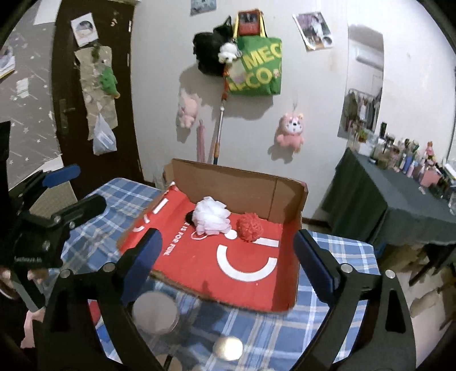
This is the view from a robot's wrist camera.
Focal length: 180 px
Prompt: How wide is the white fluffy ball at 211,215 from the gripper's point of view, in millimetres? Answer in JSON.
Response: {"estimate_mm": 92}

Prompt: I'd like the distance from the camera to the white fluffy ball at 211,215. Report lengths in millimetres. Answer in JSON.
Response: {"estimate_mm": 396}

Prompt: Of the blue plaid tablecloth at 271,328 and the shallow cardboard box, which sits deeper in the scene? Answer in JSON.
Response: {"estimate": "shallow cardboard box"}

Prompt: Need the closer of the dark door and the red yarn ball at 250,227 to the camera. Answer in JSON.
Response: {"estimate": "red yarn ball"}

